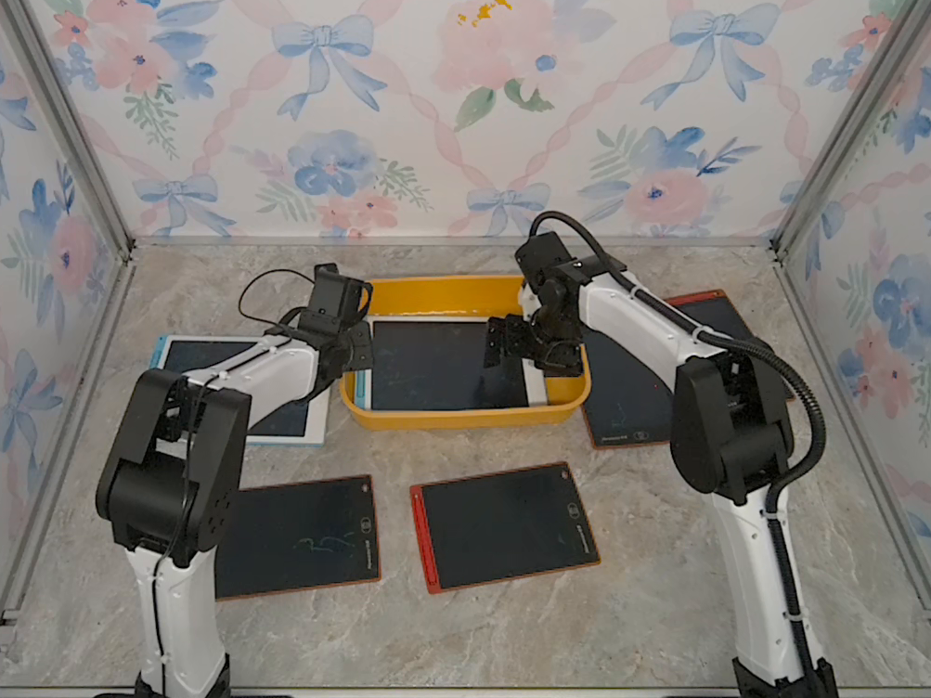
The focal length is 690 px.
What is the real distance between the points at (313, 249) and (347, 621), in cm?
62.5
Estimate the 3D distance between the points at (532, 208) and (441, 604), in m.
0.68
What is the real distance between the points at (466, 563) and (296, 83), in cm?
71.6
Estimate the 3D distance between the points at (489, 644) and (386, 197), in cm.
71.3
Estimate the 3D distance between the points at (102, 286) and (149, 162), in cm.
24.5
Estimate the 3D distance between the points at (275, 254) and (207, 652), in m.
0.71
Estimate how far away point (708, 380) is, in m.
0.61
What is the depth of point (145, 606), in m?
0.59
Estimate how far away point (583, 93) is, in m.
1.05
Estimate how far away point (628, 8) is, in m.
0.94
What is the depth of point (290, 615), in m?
0.84
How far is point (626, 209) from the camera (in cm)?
122.1
